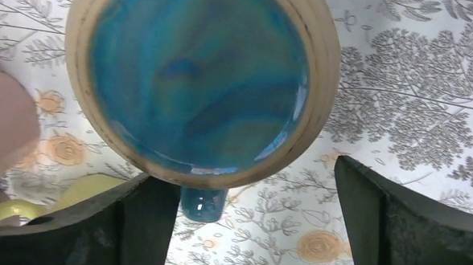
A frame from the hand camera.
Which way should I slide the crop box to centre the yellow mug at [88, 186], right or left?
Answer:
Left
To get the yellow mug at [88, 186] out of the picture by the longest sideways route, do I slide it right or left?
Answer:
Right
